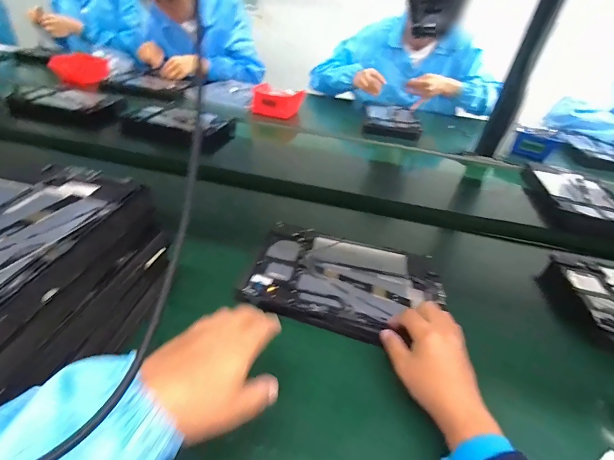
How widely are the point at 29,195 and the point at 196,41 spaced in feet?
3.760

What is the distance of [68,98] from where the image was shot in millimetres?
845

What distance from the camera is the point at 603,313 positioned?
454 millimetres

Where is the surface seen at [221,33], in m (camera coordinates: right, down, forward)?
(-0.308, -0.710, 1.195)

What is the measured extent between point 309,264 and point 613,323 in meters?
0.380

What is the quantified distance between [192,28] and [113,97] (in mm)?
483

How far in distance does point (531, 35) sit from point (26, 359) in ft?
3.238

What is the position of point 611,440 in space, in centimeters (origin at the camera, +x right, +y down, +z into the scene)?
(28.2, 19.5, 34.0)

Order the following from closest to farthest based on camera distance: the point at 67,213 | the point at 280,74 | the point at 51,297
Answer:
the point at 51,297 → the point at 67,213 → the point at 280,74

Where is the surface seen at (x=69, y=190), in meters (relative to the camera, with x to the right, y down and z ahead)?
(-0.232, -0.039, 0.321)

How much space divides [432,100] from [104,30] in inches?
53.14

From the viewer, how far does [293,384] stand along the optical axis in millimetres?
327

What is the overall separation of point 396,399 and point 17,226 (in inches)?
14.18

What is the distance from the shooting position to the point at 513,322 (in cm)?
51.2

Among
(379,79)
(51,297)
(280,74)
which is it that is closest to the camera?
(51,297)

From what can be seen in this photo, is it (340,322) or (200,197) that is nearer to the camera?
(340,322)

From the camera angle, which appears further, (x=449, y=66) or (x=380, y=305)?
(x=449, y=66)

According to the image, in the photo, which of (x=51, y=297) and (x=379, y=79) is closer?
(x=51, y=297)

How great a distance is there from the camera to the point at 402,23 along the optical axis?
111.0cm

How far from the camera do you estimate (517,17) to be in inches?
41.45

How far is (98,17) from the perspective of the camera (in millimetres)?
1339

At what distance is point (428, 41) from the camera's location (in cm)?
104.1

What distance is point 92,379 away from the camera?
20.8cm
